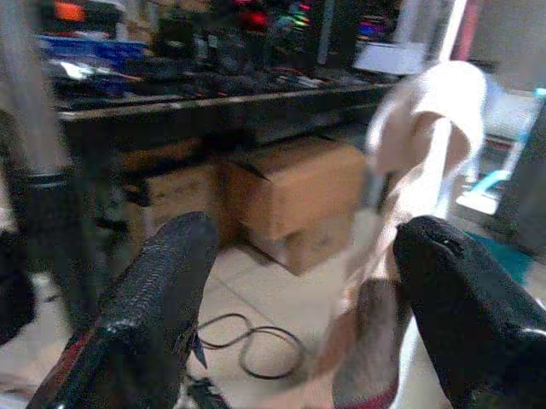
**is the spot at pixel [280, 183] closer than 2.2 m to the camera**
yep

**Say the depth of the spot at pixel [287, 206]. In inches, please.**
43.2 in

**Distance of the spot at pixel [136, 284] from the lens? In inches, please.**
2.5 in

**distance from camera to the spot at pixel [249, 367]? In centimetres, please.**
96.8 cm

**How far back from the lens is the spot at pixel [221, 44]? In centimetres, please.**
93.6 cm

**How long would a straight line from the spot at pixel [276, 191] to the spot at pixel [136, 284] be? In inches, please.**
39.1 in

